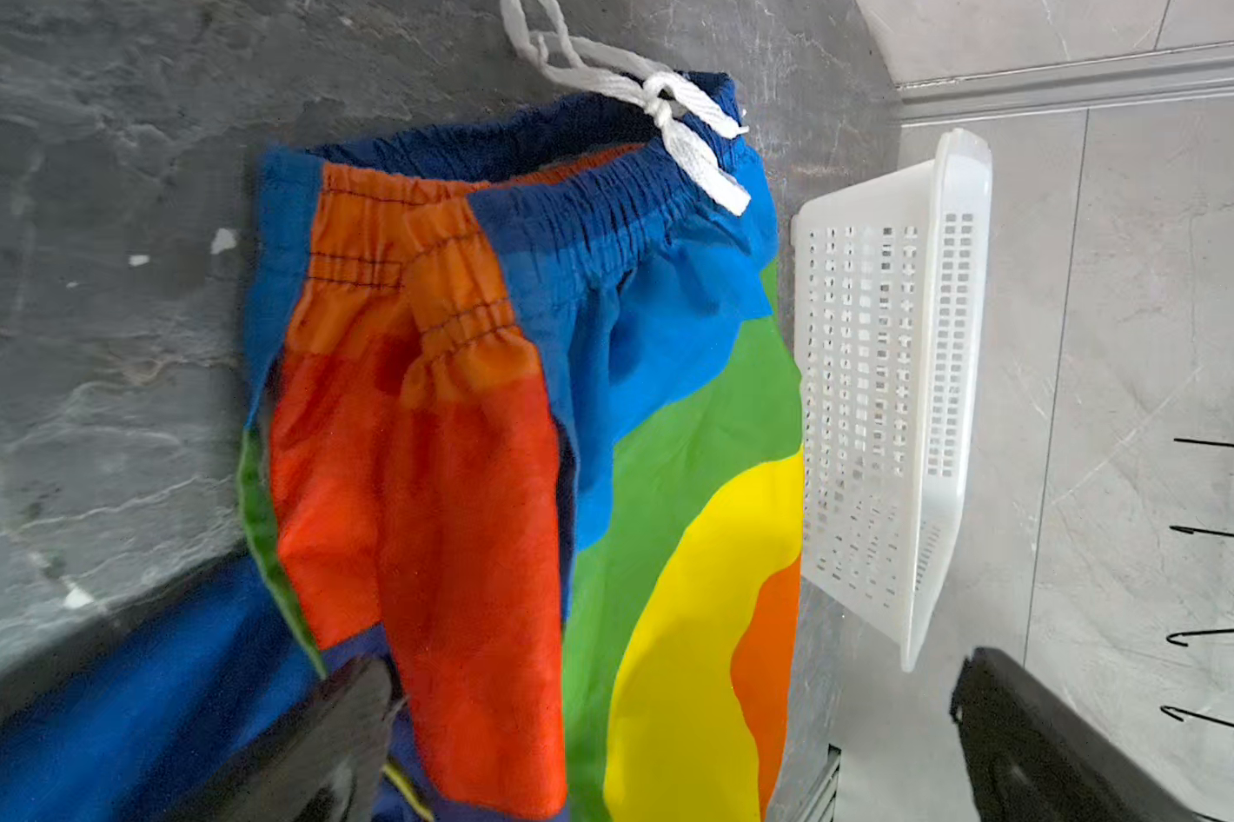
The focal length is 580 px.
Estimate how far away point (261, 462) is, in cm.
13.8
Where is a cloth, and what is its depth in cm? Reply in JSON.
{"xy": [513, 341], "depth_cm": 11.5}
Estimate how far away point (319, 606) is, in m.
0.132
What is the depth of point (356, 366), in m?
0.130
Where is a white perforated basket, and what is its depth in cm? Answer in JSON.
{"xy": [889, 241], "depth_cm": 37.8}
